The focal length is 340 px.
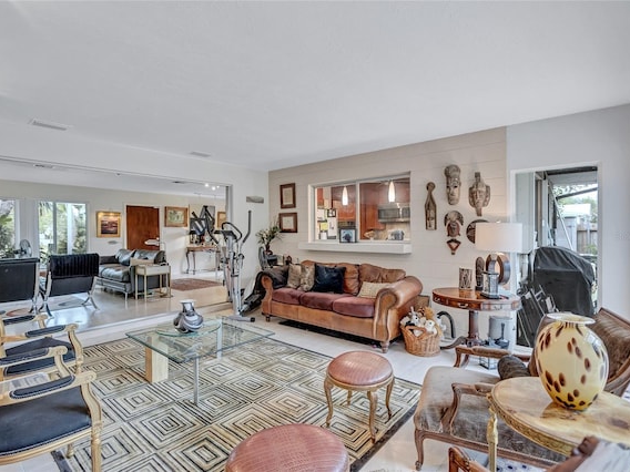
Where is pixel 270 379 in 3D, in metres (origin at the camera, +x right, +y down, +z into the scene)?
(-0.42, 1.33, 3.09)

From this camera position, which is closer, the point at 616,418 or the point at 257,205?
the point at 616,418

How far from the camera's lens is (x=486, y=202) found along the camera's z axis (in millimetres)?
4044

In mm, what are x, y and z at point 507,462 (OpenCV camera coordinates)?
(1123, 1329, 2018)

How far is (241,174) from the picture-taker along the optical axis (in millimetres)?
6044

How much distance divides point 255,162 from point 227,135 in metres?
1.59

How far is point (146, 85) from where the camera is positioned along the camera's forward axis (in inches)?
105

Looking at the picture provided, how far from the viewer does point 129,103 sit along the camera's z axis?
9.87 feet

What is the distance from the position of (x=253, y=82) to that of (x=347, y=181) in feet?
9.67

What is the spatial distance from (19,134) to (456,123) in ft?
16.0

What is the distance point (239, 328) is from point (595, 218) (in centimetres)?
385

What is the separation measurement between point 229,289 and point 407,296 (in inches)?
114

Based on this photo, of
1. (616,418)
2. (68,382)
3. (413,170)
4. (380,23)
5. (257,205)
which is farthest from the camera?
(257,205)

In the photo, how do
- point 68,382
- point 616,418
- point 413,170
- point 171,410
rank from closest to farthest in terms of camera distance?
point 616,418
point 68,382
point 171,410
point 413,170

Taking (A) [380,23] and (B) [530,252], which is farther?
(B) [530,252]

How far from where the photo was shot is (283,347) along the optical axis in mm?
3982

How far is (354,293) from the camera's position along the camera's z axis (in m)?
4.82

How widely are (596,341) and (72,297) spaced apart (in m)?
7.92

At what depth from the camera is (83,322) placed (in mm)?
4780

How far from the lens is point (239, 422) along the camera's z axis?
237cm

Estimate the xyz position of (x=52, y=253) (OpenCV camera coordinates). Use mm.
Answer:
(-6382, 420, 7852)

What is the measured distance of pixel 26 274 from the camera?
474 centimetres

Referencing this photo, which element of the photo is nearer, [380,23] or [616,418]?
[616,418]
